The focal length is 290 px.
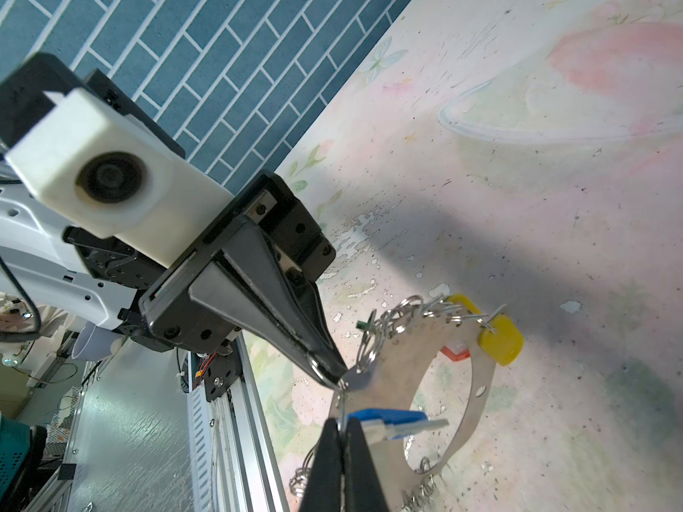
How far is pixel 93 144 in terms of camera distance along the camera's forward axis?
0.075 m

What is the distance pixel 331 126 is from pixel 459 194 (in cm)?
33.9

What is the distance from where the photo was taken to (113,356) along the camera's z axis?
2.384 ft

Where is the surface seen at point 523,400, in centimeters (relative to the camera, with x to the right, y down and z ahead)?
(13.4, 10.0, 21.0)

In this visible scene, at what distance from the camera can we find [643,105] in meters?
0.256

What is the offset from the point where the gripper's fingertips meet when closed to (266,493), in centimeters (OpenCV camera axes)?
(-8.0, 18.6, 20.9)

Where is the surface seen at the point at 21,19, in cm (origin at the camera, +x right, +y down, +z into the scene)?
(-47.1, -32.4, 43.5)

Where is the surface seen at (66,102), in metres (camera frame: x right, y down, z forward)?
(-0.069, -0.036, 0.073)

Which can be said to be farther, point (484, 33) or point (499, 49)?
point (484, 33)

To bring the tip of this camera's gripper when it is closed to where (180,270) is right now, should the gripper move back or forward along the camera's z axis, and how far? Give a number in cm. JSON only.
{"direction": "forward", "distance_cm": 4.9}

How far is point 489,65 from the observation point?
0.390 meters

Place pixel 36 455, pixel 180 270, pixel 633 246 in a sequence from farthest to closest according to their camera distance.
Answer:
pixel 36 455 > pixel 633 246 > pixel 180 270

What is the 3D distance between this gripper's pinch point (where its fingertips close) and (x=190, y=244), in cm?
11.2

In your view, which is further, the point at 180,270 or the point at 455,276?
the point at 455,276

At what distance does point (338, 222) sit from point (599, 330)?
30.7 cm

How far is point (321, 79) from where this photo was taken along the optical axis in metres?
0.663

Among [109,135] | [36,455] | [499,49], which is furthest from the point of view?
[36,455]

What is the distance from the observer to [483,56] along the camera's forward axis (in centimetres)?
40.6

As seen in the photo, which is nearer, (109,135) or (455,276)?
(109,135)

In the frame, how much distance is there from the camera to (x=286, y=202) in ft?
0.517

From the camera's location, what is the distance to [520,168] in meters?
0.297

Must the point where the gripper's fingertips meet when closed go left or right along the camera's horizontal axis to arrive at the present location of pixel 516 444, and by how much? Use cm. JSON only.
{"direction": "right", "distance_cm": 12.6}

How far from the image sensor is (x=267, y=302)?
120 millimetres

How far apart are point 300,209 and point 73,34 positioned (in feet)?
1.921

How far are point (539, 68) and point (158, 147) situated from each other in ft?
1.355

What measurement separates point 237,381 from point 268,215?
334 millimetres

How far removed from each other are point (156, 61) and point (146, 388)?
57.1 cm
